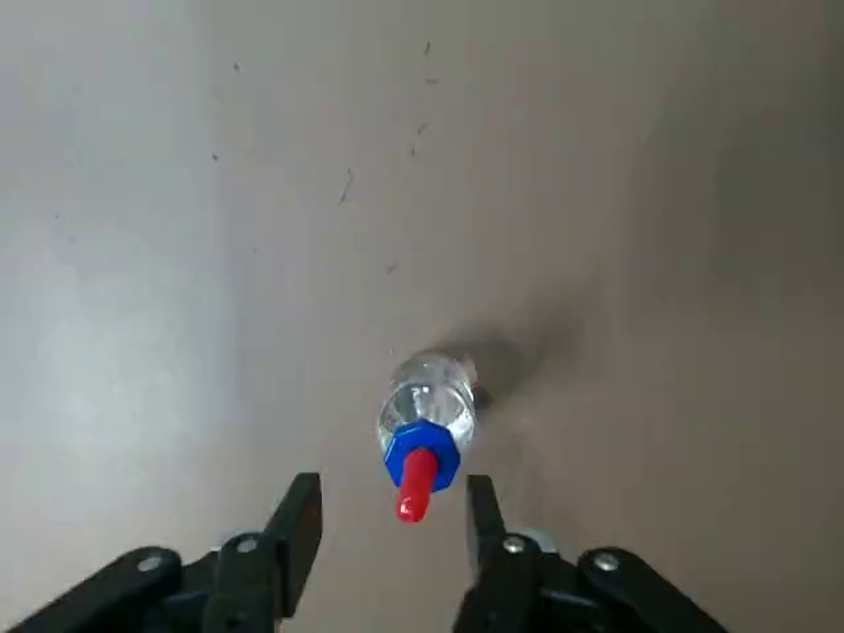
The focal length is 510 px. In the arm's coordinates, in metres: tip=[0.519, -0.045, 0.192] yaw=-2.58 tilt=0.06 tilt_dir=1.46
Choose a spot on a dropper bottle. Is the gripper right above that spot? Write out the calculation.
Dropper bottle: at (425, 422)
Going straight down, the gripper lands at: (422, 356)
Gap right in the image ≈ 0.005 m
Gap up in the image ≈ -0.010 m
Image right, in the arm's axes = (cos(yaw), sin(yaw)) = (cos(-2.58), sin(-2.58)) = (-0.846, -0.533)
Image up, in the arm's axes = (-sin(yaw), cos(yaw)) = (0.533, -0.846)
Move = gap right × image right + gap up × image up = 0.005 × (-0.846, -0.533) + (-0.010) × (0.533, -0.846) = (-0.010, 0.006) m
Target = tip + move = (0.519, -0.045) + (-0.010, 0.006) = (0.509, -0.039) m
Distance to move = √((-0.010)² + 0.006²) = 0.012 m
Lined up (within 0.02 m)? 0.012 < 0.02, so yes
